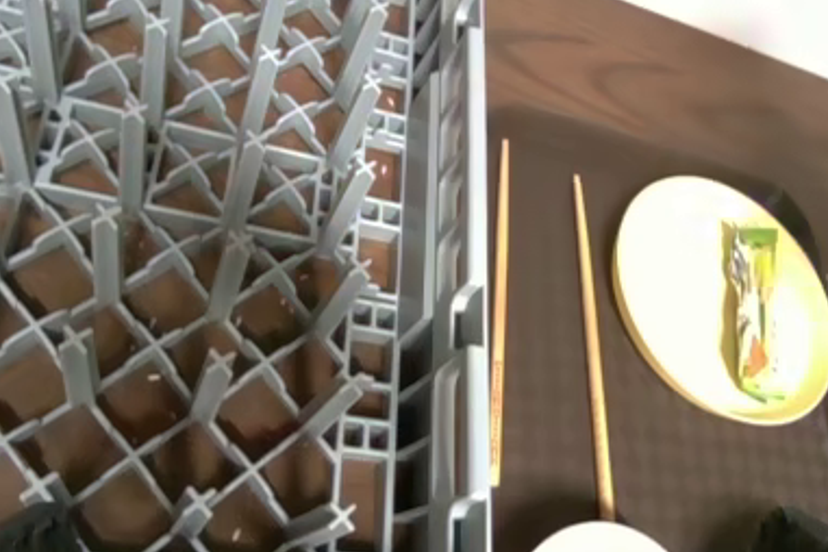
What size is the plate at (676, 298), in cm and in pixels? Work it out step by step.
Actual size ≈ 18.4 cm
Edges: (629, 208), (821, 400)
Size in the image = √((821 - 629)² + (400 - 208)²) = 272 px
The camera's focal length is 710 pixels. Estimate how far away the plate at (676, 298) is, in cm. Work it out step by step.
Depth = focal length · actual size / size in the image = 710 · 18.4 / 272 = 48.0 cm
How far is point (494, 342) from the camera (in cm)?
42.3
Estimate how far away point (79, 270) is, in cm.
35.3
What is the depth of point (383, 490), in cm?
35.4
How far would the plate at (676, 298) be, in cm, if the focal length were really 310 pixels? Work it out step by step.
Depth = focal length · actual size / size in the image = 310 · 18.4 / 272 = 21.0 cm
